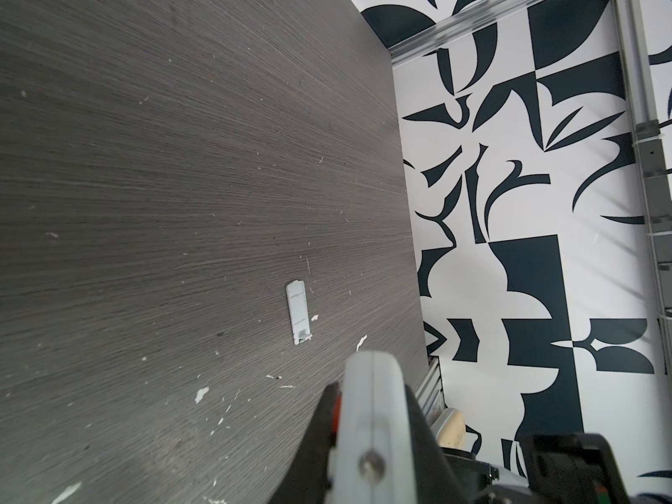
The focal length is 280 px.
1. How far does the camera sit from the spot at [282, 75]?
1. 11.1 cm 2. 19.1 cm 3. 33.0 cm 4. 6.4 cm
3
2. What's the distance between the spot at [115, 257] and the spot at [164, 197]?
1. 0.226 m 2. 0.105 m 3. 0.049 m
3
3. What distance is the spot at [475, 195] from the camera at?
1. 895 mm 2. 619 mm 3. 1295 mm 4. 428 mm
2
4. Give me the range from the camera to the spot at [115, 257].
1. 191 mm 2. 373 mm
1
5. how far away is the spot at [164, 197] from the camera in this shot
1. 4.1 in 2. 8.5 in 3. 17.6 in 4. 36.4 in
2
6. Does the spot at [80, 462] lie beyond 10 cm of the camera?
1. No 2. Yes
2
